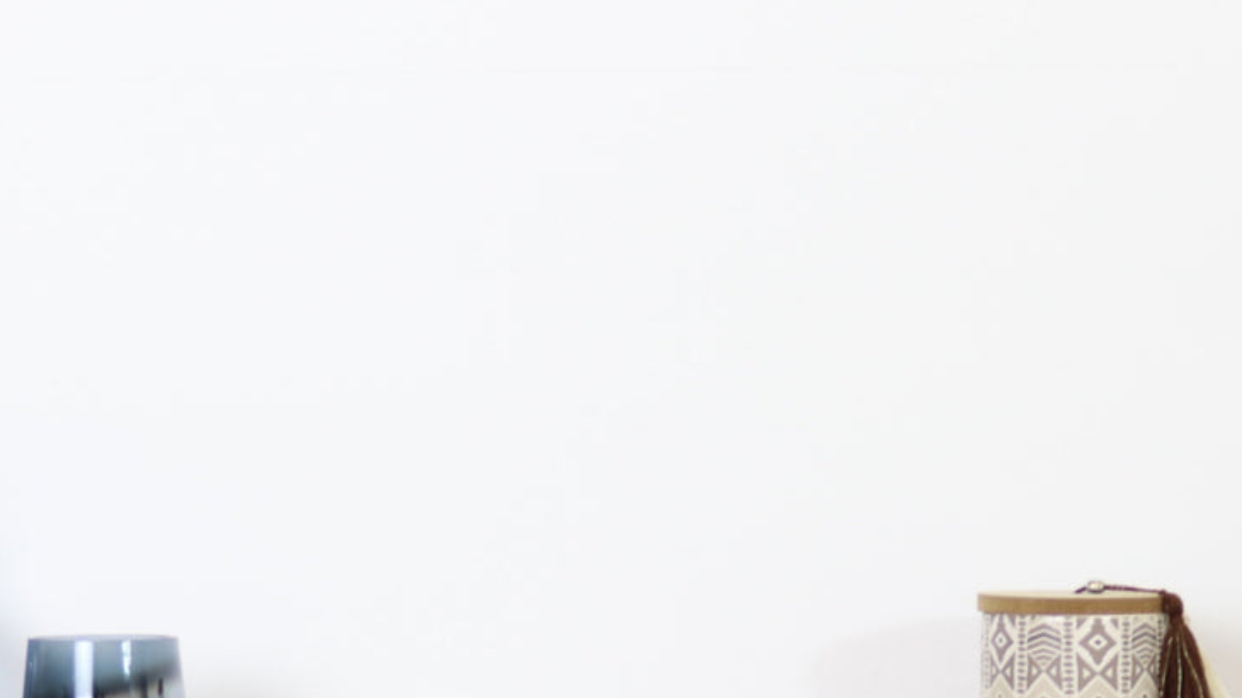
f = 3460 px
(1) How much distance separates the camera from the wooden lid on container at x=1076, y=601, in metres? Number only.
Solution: 1.80
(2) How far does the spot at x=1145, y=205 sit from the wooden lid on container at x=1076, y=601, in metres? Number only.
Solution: 0.26
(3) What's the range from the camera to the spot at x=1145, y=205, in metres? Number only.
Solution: 1.91
